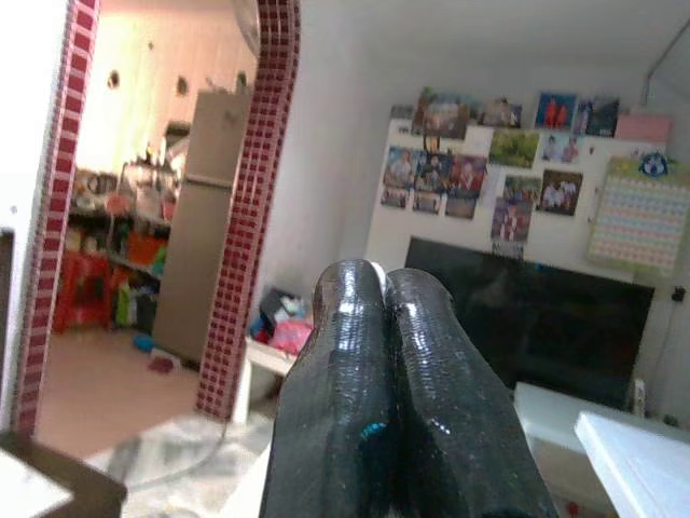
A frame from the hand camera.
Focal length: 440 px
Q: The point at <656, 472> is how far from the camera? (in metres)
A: Roughly 0.74m.
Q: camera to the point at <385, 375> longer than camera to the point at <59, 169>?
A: No.
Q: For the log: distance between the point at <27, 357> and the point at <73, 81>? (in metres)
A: Roughly 0.71m.
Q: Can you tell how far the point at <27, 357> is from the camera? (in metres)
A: Roughly 1.12m.
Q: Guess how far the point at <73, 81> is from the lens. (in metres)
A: Roughly 1.12m.
